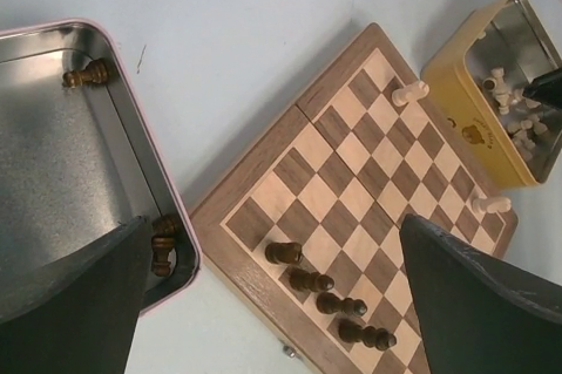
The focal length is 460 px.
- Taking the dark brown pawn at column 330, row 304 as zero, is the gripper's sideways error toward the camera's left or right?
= left
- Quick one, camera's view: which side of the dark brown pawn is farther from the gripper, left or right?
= right
